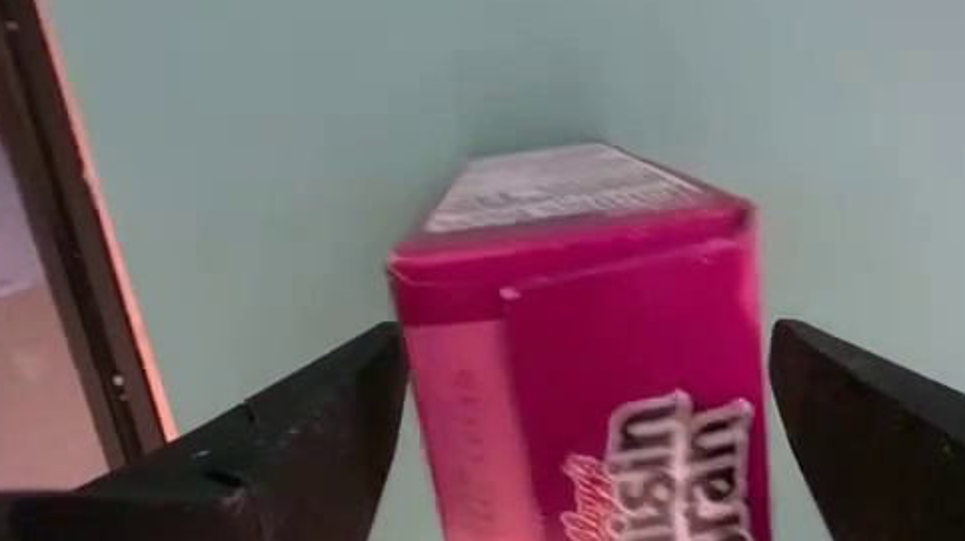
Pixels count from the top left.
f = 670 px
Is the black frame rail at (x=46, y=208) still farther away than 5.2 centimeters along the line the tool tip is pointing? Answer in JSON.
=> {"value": true}
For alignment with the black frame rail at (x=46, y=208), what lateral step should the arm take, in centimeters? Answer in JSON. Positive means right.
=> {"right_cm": -16.4}
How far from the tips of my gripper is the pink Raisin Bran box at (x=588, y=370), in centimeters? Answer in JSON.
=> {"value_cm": 2.8}
